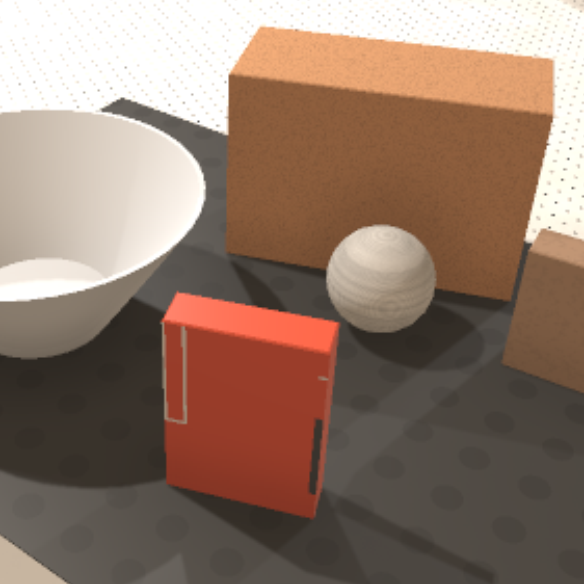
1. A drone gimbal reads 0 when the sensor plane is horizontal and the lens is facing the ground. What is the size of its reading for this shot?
52°.
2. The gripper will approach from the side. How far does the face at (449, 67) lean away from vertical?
90°.
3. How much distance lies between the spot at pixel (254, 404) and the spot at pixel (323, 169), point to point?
180mm.
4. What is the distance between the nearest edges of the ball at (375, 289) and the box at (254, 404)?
95mm.
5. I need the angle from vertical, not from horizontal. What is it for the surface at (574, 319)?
0°.
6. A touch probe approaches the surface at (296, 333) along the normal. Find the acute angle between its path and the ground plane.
89°.
